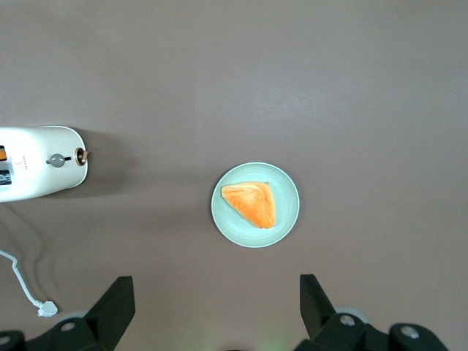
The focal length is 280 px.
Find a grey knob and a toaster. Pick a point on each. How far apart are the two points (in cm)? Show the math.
Grey knob: at (55, 160), depth ≈ 49.0 cm
Toaster: at (36, 164), depth ≈ 47.8 cm
Gap in the image plane ≈ 2.6 cm
Depth gap = 49.0 - 47.8 = 1.2 cm
Total distance = sqrt(gap in the image plane^2 + depth gap^2) = sqrt(2.6^2 + 1.2^2) = 2.9 cm
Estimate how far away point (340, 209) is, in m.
0.669
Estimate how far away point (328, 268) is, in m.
0.690
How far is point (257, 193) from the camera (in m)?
0.625
